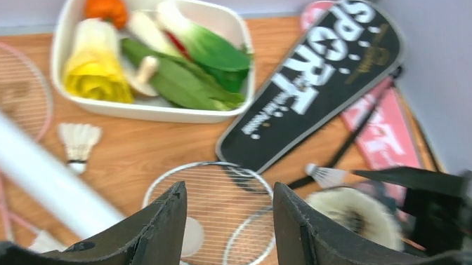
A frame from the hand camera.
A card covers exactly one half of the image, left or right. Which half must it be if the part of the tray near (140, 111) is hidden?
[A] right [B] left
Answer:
B
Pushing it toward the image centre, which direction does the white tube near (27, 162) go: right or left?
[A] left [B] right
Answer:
B
